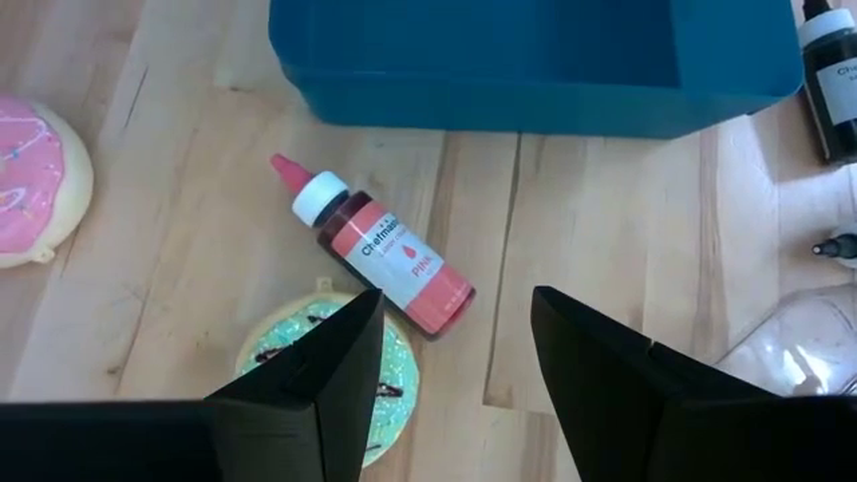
**Question:** What left/right and up/down correction puts the green-iced doughnut at 394,413 dead ahead of the jaws, in inches?
**Answer:** That's 1.0 in to the left and 3.3 in down.

**Question:** Q: lateral offset of the pink colouring bottle at 382,257 from the end effector's fingertips. Give it in inches.
**Answer:** Close to 1.2 in to the left.

**Question:** In gripper-forward terms, how far away is the green-iced doughnut at 394,413 from the tips, in inches?
**Answer:** Something like 2.2 in.

